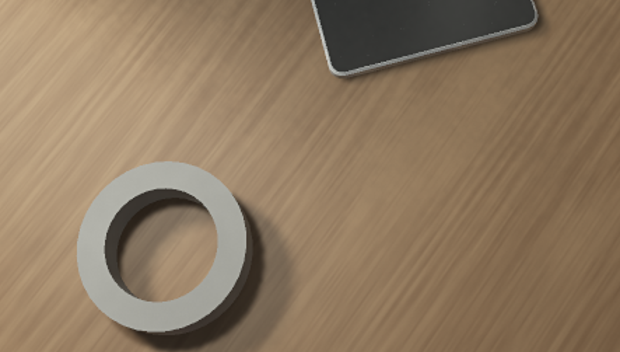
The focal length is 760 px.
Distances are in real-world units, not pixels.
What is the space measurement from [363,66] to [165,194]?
0.536ft

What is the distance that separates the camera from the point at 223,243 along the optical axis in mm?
494

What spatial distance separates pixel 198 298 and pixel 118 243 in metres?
0.080

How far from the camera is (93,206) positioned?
1.674 ft

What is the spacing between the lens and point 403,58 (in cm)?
53.8

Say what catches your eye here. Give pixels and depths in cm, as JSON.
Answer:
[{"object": "phone", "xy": [423, 9], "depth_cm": 54.7}]

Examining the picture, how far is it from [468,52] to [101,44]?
0.884ft

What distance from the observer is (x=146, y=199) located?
1.717 ft

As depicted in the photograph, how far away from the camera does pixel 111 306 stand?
0.489 m

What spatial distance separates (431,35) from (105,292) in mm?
283

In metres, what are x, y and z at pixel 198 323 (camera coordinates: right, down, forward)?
(-0.072, 0.094, 0.487)

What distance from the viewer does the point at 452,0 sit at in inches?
21.51

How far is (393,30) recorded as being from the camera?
1.785ft

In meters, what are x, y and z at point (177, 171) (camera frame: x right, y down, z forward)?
(-0.089, -0.003, 0.512)

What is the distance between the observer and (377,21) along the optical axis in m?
0.547
